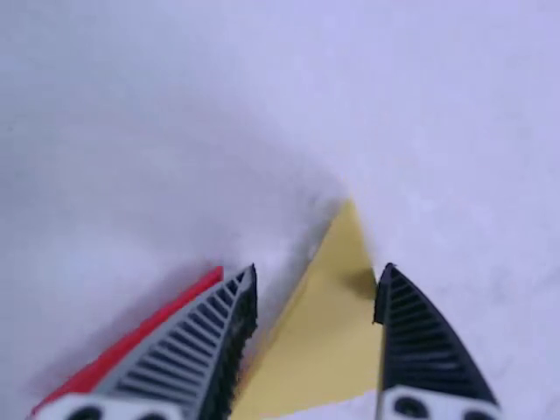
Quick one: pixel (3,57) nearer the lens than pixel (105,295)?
yes

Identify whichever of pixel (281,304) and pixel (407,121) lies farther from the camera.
Looks like pixel (281,304).

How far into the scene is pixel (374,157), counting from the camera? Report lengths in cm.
11.3 cm.

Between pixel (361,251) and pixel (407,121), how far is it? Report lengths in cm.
About 3.9 cm.

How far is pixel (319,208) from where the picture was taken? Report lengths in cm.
About 11.9 cm.

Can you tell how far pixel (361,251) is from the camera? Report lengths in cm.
11.7 cm from the camera.

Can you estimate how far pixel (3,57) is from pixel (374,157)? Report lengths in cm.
~10.4 cm

